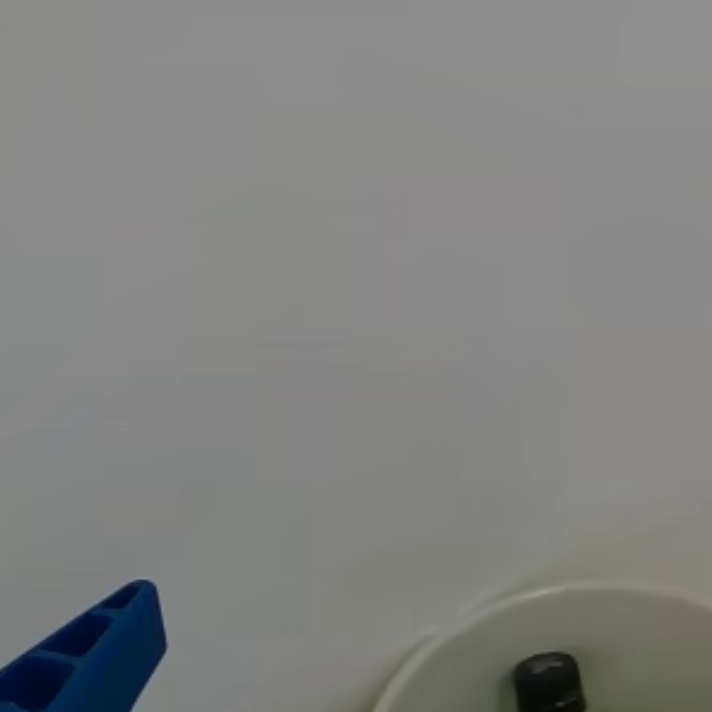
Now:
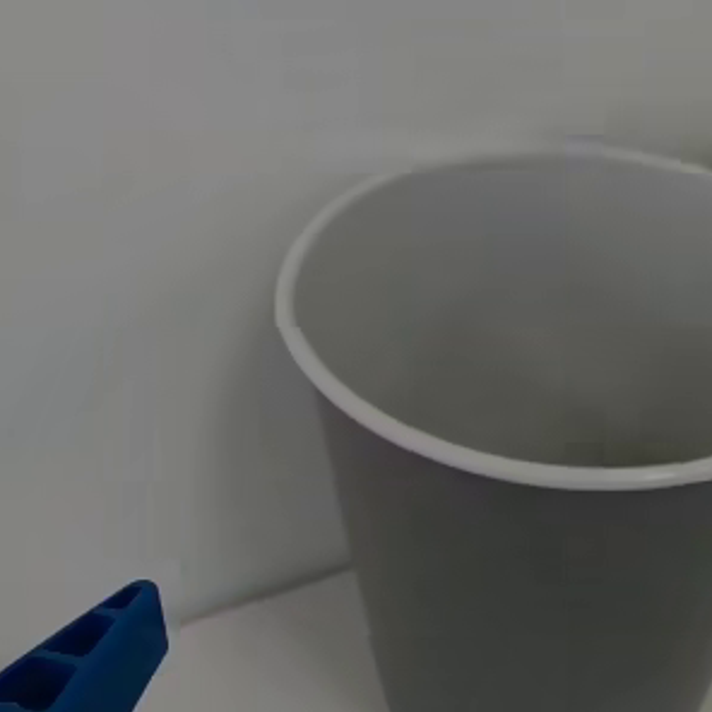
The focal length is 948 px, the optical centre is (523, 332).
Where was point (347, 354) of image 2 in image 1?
out of view
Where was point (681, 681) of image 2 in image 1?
out of view
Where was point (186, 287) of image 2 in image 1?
out of view
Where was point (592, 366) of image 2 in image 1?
out of view
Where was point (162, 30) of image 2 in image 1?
out of view
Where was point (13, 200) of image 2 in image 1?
out of view
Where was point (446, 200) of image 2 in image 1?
out of view
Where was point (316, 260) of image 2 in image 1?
out of view
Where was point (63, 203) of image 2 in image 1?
out of view
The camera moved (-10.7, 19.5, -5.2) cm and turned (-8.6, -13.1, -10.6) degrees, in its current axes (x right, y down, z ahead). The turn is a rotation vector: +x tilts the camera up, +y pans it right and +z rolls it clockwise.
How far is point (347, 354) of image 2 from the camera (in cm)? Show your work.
Same point in image 1: out of view, so can't triangulate
Depth by eye ≈ 37.1 cm
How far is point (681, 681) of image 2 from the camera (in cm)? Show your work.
Same point in image 1: out of view, so can't triangulate
Depth by eye ≈ 35.7 cm
